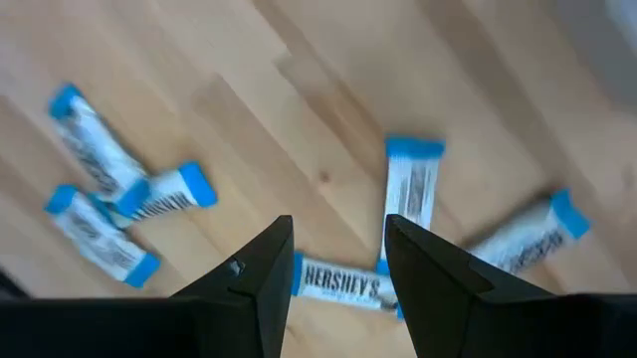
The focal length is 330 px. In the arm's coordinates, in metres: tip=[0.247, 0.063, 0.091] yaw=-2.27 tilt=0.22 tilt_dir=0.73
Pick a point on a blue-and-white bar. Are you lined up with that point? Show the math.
Blue-and-white bar: pixel (338, 280)
Where the gripper would land: (370, 158)
Error right in the picture ≈ -0.016 m
Error up in the picture ≈ -0.084 m
Picture right, in the arm's axes = (cos(yaw), sin(yaw)) = (cos(-2.27), sin(-2.27)) = (-0.644, -0.765)
Picture up, in the arm's axes = (-sin(yaw), cos(yaw)) = (0.765, -0.644)
Move = error right × picture right + error up × picture up = -0.016 × (-0.644, -0.765) + (-0.084) × (0.765, -0.644) = (-0.054, 0.066) m
Goal = tip + move = (0.247, 0.063) + (-0.054, 0.066) = (0.193, 0.129) m
Length of the move = √((-0.054)² + 0.066²) = 0.085 m
Lined up (within 0.02 m)? 0.085 ≥ 0.02, so no
